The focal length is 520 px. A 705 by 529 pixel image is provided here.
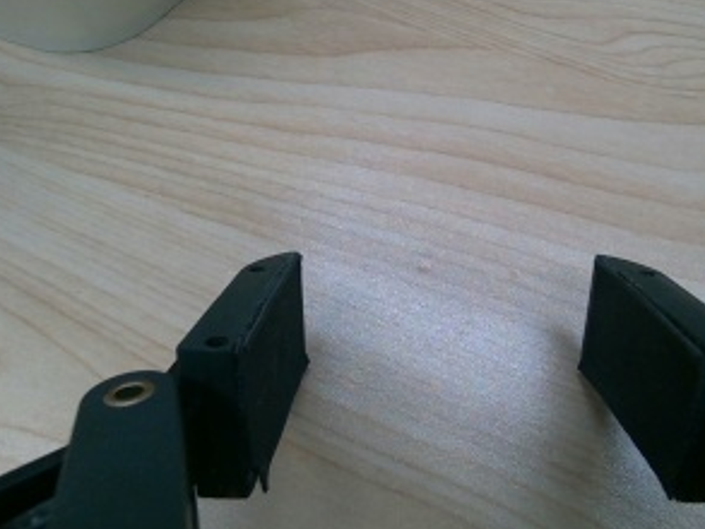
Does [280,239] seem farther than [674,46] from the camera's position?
No

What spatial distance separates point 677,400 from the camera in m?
0.062

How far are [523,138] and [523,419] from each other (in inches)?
2.90

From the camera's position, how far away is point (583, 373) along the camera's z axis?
4.08 inches

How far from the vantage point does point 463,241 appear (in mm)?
121

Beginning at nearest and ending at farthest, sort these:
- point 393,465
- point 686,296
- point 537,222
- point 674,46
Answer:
point 686,296 → point 393,465 → point 537,222 → point 674,46

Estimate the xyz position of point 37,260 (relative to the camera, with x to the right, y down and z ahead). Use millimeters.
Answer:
(-72, -1, 127)

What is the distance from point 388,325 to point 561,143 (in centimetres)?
6.9

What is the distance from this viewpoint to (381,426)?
0.102m

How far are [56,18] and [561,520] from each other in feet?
0.577

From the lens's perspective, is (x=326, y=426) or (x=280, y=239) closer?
(x=326, y=426)

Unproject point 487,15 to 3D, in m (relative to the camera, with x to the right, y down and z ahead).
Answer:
(0.043, -0.079, 0.160)

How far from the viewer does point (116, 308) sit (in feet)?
0.392

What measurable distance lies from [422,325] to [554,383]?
30mm

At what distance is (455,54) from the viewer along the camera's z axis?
0.152 metres

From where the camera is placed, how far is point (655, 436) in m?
0.067

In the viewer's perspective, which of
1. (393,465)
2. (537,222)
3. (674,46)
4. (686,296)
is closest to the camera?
(686,296)

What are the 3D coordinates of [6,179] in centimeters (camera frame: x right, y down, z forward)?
(-8.7, -2.2, 14.0)

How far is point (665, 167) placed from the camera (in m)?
0.127

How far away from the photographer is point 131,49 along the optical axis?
0.530 ft

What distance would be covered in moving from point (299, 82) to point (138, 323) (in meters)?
0.079

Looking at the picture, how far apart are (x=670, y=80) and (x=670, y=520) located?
0.118 metres

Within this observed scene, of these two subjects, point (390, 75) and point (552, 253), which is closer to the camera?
point (552, 253)
